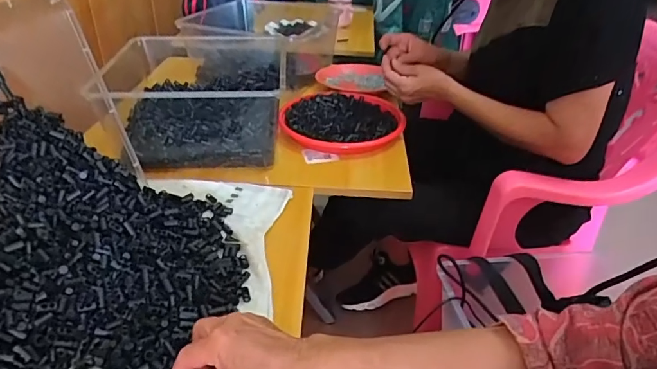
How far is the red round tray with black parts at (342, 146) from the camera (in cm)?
92.6
